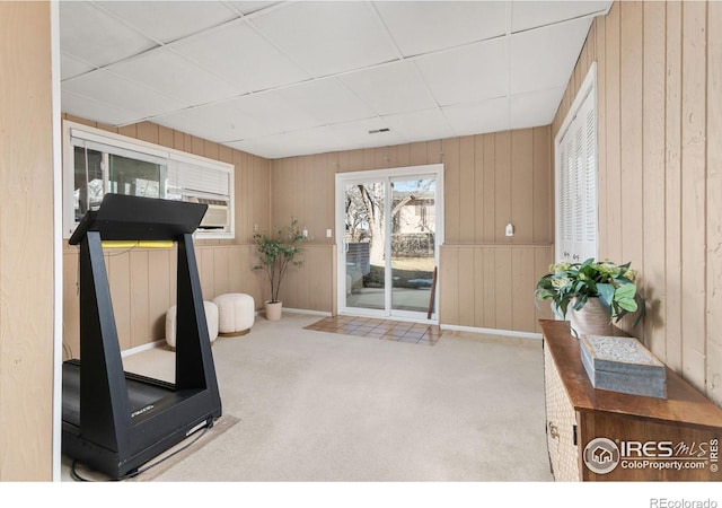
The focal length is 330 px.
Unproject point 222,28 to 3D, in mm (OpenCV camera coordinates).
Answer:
(-854, -1391, 2068)

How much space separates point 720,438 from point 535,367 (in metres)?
2.53

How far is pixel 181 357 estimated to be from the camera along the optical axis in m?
2.21

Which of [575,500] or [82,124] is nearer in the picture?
[575,500]

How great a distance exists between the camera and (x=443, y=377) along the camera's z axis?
2881mm

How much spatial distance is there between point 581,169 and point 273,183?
448 centimetres

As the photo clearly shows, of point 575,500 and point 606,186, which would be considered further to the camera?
point 606,186

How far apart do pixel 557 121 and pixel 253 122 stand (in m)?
3.27

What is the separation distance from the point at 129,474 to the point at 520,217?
4261 mm

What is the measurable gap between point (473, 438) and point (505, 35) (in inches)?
99.4

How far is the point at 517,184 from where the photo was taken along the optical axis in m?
4.11

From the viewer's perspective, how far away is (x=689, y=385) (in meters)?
1.00

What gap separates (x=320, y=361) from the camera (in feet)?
10.7

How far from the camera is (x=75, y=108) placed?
3.08 meters

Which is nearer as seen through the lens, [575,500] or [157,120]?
[575,500]

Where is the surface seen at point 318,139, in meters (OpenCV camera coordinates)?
(-0.57, -1.54, 4.49)

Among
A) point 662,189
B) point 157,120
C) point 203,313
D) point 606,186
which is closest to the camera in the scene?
point 662,189

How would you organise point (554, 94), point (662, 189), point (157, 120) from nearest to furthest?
point (662, 189), point (554, 94), point (157, 120)

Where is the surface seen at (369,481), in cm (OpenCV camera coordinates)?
(4, 111, 163)

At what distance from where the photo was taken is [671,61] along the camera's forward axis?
115cm

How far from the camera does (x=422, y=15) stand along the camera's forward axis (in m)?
1.95

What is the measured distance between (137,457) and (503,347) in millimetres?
3366

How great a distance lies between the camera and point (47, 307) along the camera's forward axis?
1255 millimetres
